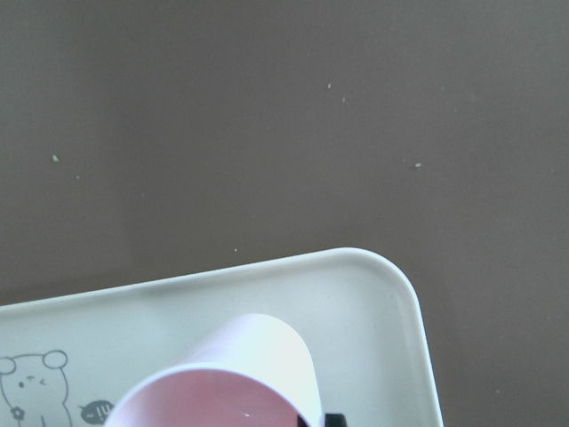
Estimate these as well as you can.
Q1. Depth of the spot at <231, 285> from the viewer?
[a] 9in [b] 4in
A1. [a] 9in

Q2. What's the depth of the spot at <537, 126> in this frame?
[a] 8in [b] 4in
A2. [a] 8in

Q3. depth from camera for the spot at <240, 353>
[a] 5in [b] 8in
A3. [b] 8in

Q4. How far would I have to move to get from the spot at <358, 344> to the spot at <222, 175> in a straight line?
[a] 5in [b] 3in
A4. [a] 5in

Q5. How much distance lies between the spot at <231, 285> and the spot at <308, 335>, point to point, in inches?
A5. 2in

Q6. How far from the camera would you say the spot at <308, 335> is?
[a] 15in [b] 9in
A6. [b] 9in

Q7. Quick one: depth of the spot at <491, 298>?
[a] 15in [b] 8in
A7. [b] 8in

